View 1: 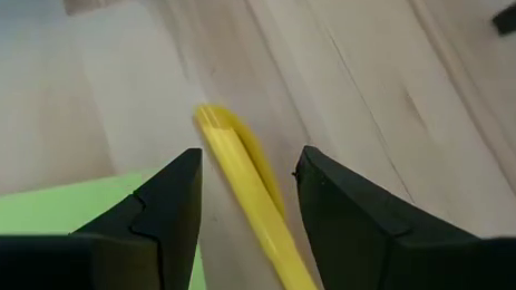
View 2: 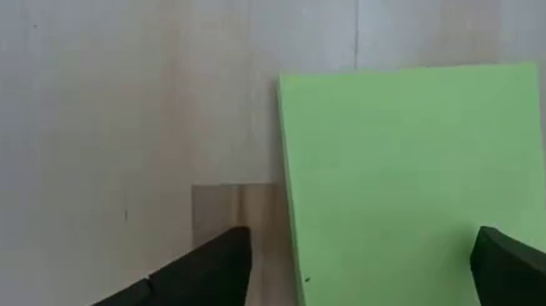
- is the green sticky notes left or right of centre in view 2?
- right
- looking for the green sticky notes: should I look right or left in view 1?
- left
